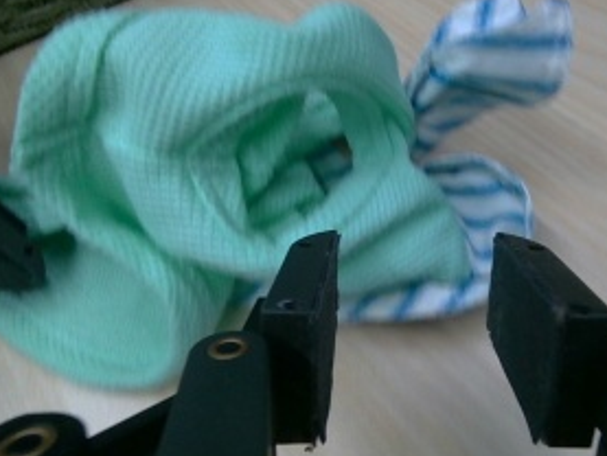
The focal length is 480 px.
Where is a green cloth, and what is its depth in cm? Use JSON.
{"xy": [182, 101], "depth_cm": 13.4}
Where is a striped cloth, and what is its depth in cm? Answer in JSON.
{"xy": [496, 55], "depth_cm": 15.2}
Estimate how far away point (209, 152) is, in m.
0.144
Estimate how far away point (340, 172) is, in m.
0.168
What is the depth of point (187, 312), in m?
0.155
